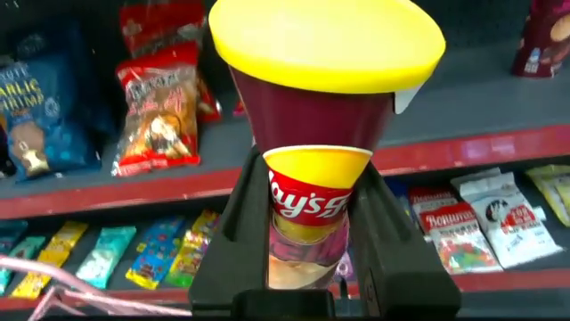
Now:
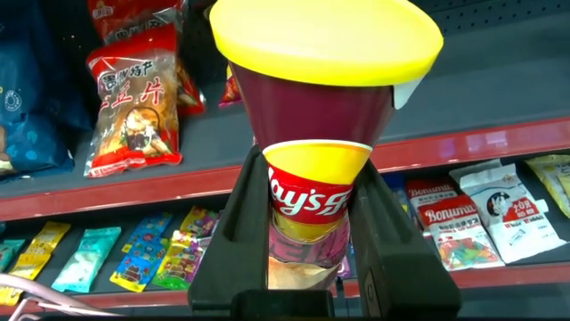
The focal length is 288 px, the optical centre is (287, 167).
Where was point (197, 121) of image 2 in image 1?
[213, 127]
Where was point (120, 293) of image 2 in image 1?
[134, 290]
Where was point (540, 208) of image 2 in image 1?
[537, 215]
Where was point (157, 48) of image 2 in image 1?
[179, 61]
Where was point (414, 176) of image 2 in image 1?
[416, 184]
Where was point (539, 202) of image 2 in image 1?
[536, 210]
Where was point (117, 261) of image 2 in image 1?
[132, 259]
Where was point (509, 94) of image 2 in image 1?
[498, 106]
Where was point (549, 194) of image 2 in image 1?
[547, 203]
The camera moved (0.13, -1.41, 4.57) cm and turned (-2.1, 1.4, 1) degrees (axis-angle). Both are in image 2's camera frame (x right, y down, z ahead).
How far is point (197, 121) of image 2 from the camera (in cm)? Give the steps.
Same point in image 1: (213, 127)
Lens distortion: small
Without the rotation = (213, 127) rotated by (2.1, -1.4, -1) degrees = (204, 117)
Disparity in x = 204 - 197 = 7 px, too small to triangulate
Depth by eye ≈ 54.9 cm
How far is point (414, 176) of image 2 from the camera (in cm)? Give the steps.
Same point in image 1: (416, 184)
Lens distortion: small
Without the rotation = (416, 184) rotated by (2.1, -1.4, -1) degrees = (408, 171)
Disparity in x = 408 - 414 = -6 px, too small to triangulate
Depth by eye ≈ 84.5 cm
